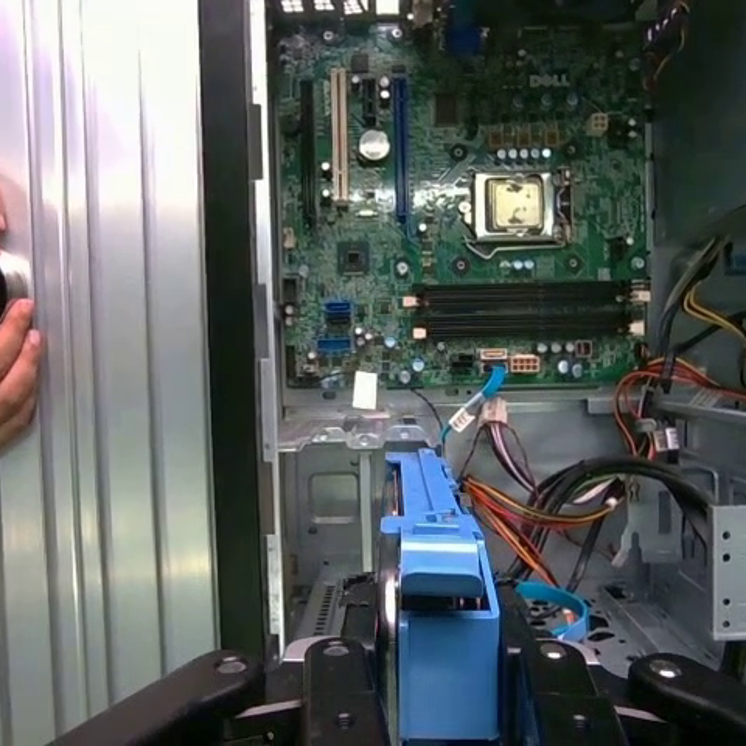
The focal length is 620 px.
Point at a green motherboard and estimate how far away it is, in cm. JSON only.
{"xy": [463, 190], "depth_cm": 40.9}
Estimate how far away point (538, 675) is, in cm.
10.0
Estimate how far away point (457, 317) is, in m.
0.408
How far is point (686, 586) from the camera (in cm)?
37.2
